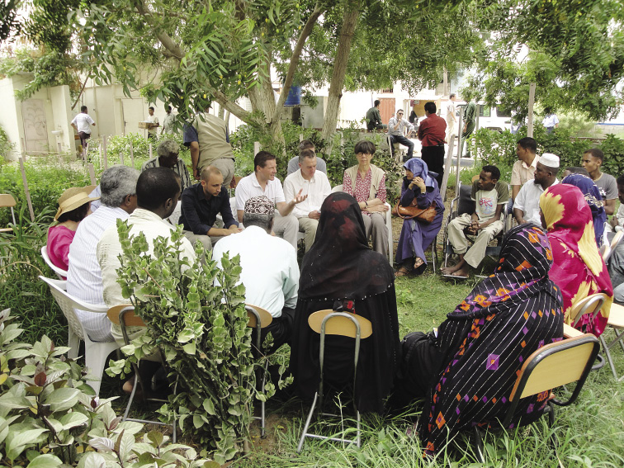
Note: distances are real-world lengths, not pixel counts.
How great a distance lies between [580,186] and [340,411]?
3307 millimetres

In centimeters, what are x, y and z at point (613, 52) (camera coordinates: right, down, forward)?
(425, -256, 694)

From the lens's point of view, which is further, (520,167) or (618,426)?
(520,167)

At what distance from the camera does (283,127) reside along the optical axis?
30.9 feet

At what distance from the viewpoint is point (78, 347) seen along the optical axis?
357 cm

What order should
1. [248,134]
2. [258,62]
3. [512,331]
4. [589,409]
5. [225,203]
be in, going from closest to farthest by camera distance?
[512,331], [589,409], [258,62], [225,203], [248,134]

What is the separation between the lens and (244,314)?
2.46 meters

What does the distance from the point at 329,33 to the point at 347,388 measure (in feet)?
24.2

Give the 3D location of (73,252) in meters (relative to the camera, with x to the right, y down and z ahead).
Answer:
(-1.58, 0.12, 3.25)

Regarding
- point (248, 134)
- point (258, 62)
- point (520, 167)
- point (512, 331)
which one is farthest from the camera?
point (248, 134)

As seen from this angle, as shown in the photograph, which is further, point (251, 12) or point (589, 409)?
point (251, 12)

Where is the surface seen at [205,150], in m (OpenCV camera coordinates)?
(-1.45, -1.13, 6.66)

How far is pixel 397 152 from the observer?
12.6 meters

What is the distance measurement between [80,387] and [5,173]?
7.20 metres

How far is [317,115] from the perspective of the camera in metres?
18.3

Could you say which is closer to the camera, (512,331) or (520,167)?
(512,331)

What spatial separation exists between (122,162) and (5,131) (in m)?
12.2

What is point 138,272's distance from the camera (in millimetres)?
2281

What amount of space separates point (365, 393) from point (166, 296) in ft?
4.28

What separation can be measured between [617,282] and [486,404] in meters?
2.77

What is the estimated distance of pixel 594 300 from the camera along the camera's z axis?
10.3 feet

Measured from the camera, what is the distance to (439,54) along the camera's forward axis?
709cm

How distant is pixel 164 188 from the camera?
10.4 feet
